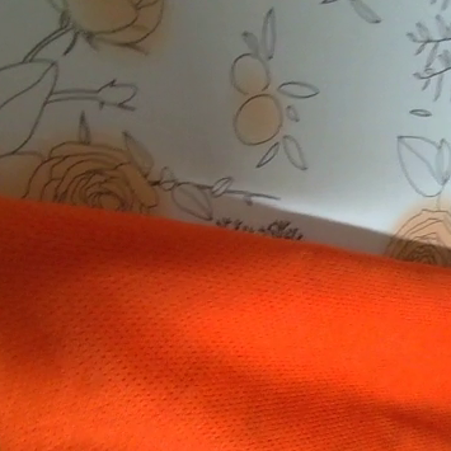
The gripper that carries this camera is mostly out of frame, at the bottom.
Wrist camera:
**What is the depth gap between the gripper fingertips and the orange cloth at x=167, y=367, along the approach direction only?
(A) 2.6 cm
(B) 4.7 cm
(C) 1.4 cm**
(C) 1.4 cm

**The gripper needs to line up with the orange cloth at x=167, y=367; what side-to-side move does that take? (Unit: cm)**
left 1.6 cm

